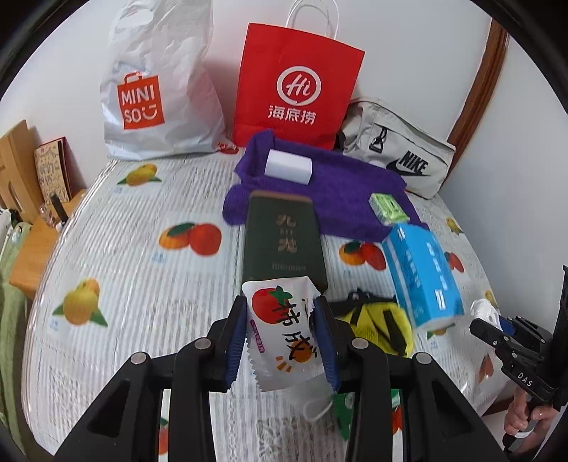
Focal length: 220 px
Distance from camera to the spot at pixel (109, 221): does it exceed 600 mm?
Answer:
No.
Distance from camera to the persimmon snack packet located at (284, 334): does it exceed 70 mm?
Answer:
Yes.
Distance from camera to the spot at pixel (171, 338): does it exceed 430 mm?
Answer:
No.
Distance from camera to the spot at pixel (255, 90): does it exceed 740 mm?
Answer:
No.
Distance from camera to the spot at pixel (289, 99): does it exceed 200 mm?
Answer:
Yes.
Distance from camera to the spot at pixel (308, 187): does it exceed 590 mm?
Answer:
No.
